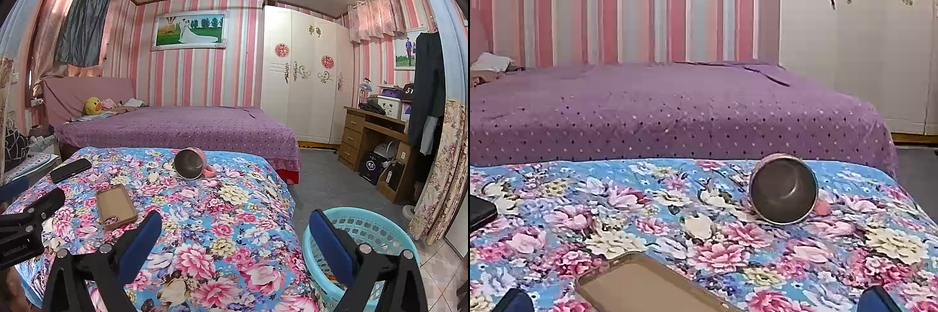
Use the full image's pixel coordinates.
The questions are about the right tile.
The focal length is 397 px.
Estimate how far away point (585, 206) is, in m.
0.47
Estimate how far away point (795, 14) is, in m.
2.32
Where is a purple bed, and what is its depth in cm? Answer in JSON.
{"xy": [603, 112], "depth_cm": 114.9}
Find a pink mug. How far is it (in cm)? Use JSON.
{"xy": [783, 189], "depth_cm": 45.8}
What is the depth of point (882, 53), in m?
2.42
